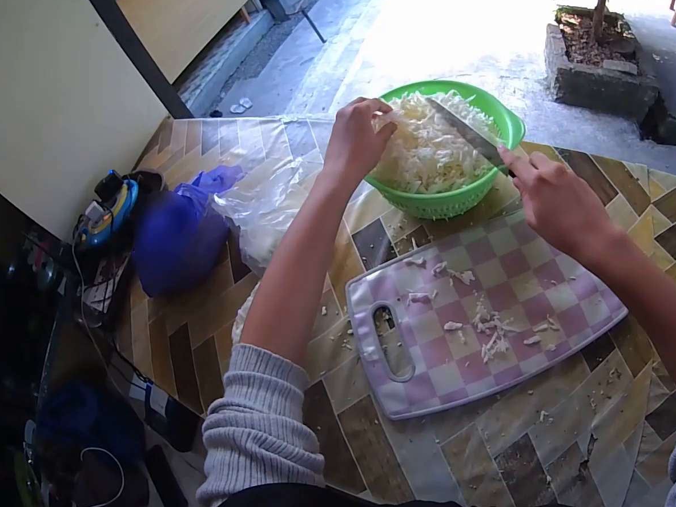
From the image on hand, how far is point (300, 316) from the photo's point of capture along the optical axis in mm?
312

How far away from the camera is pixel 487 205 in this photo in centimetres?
49.2

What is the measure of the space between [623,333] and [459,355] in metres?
0.233

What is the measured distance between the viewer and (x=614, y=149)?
1454 mm

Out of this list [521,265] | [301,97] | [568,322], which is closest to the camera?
[568,322]

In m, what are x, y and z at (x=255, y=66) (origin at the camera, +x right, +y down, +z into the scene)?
(-1.420, -2.888, 4.887)

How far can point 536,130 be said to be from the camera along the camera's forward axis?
170.0 cm

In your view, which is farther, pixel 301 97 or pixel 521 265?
pixel 301 97

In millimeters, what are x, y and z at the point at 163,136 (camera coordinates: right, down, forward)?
(-535, -334, 917)

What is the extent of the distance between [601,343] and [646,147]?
6.581ft

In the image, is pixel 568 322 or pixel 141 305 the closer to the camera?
pixel 568 322

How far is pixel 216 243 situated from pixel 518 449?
57.1cm

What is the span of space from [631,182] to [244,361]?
0.609 m

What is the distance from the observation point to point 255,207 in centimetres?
45.0

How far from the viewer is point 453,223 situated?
0.502 metres

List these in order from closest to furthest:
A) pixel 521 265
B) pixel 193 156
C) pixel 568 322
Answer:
1. pixel 568 322
2. pixel 521 265
3. pixel 193 156

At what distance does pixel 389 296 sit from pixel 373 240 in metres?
0.101

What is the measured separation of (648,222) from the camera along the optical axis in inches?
15.24

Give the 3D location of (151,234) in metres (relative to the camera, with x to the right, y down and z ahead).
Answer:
(-0.286, -0.026, 0.479)

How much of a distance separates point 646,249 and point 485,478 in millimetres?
404

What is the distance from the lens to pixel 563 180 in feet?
0.853

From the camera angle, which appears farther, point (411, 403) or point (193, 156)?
point (193, 156)

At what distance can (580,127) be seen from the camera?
161.3 cm
